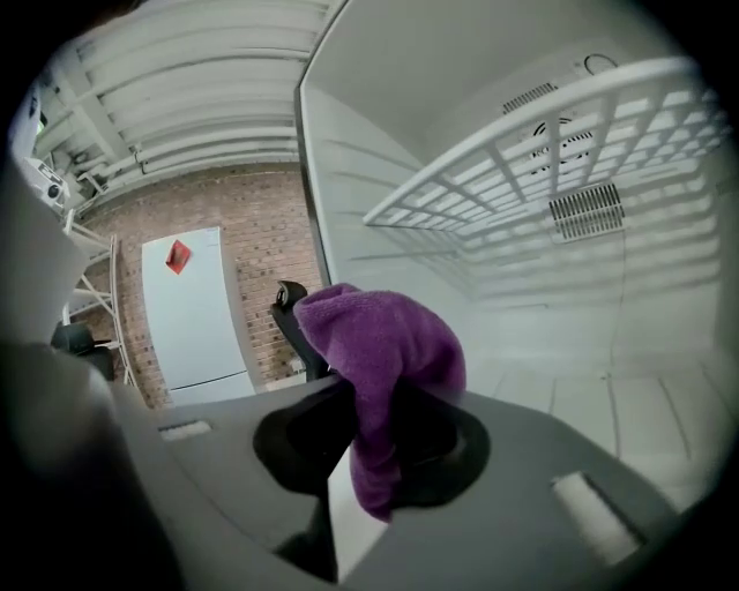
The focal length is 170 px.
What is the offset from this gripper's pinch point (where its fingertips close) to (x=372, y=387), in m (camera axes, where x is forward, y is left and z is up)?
(-0.027, -0.006, 0.006)

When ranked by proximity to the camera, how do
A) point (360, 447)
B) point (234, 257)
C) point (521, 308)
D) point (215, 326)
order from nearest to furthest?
point (360, 447) → point (521, 308) → point (215, 326) → point (234, 257)

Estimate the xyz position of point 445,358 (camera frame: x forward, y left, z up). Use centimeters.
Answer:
(8.9, -3.9, -3.6)

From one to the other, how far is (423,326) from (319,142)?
0.17 metres

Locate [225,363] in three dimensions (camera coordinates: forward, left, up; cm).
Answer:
(70.2, 77.0, -36.4)

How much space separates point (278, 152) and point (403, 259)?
6.337ft

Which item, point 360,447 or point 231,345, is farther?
point 231,345

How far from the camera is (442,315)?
187 mm

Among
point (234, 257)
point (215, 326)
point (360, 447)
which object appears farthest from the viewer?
point (234, 257)

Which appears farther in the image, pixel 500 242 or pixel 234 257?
pixel 234 257

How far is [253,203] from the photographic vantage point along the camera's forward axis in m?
1.28

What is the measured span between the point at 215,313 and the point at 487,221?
43.63 inches

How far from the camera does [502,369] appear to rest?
20.0cm

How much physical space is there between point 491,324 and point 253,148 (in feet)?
6.53

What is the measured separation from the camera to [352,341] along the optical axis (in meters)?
0.08

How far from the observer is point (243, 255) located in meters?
1.24

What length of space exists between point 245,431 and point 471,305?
26.3 cm

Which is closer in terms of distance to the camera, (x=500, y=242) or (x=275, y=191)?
(x=500, y=242)

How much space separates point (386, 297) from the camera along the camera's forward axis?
90 mm

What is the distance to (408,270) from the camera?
0.16 metres

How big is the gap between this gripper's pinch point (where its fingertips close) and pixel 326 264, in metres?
0.08

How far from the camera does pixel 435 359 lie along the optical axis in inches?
3.49

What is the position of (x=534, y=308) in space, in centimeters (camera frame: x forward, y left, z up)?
(17.3, -19.9, -2.0)

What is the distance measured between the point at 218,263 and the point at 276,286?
638 mm

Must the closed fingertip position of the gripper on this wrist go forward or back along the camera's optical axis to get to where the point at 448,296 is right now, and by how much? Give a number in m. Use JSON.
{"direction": "forward", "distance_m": 0.093}

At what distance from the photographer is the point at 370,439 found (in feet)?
0.27

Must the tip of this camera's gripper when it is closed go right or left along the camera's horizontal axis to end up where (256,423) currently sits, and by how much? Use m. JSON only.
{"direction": "left", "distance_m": 0.031}
